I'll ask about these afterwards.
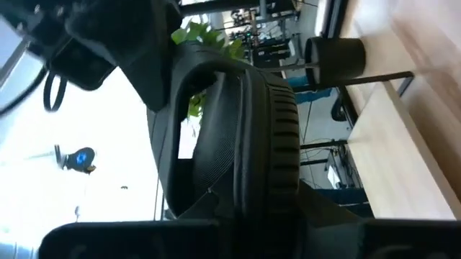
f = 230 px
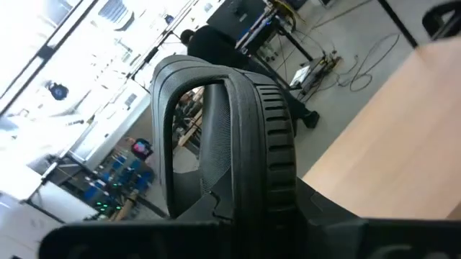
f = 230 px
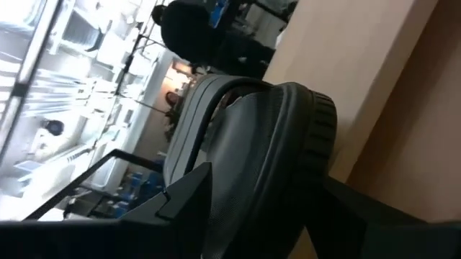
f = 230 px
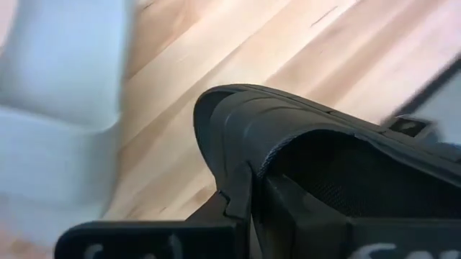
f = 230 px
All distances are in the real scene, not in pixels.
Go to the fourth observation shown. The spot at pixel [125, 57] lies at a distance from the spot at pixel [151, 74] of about 2.6 centimetres.
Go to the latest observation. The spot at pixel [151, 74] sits 22.6 centimetres from the camera.
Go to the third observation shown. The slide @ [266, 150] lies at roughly 8.5 centimetres from the camera.
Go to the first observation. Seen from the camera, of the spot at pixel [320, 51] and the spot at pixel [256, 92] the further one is the spot at pixel [320, 51].
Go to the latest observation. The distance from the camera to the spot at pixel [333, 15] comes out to 25.4 centimetres.
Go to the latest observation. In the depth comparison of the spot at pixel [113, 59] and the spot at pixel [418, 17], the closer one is the spot at pixel [113, 59].
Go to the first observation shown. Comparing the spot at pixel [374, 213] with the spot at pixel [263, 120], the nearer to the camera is the spot at pixel [263, 120].
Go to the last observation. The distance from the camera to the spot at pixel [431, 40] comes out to 28.5 centimetres.
